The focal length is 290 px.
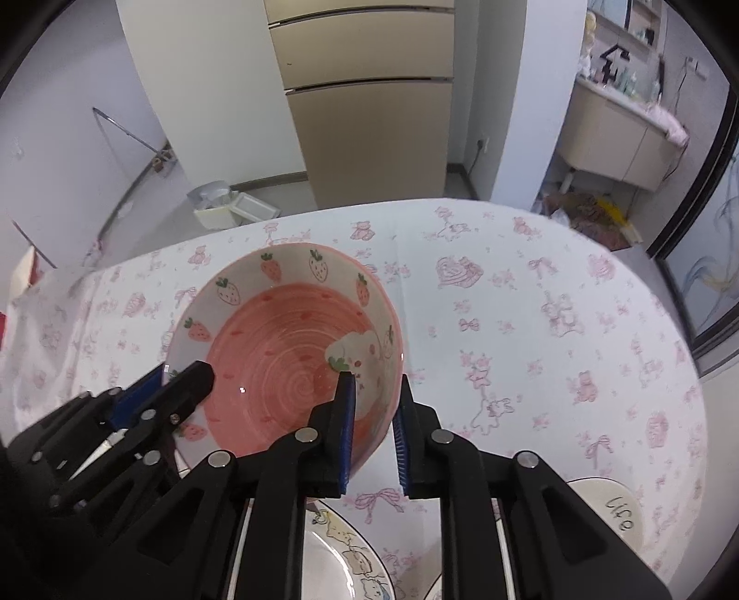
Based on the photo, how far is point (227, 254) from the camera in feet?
0.962

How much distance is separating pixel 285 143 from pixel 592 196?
1953mm

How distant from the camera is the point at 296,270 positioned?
0.452 feet

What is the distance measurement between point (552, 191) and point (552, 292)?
1624 millimetres

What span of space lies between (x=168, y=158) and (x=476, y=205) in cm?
315.2

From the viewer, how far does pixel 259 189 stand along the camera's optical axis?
1516mm

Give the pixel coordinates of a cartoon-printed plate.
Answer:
[351, 559]

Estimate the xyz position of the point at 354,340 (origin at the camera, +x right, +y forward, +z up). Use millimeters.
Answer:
(-7, 142, -16)

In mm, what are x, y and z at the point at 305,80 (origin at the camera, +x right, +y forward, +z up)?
(-188, 622, 677)

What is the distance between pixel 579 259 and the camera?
0.838 ft

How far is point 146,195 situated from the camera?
1783 mm

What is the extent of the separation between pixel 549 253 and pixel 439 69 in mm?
713

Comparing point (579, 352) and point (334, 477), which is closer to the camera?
point (334, 477)

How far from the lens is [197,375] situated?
0.393ft

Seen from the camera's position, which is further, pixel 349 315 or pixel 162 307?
pixel 162 307

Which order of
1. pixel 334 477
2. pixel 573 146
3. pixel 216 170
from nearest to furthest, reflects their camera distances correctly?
pixel 334 477 → pixel 573 146 → pixel 216 170

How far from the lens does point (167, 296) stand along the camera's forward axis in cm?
27.2

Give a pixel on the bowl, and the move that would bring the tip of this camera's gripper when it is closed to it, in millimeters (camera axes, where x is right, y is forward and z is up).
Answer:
(277, 365), offset (-53, 26, 4)

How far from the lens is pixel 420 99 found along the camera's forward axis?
67.6 centimetres
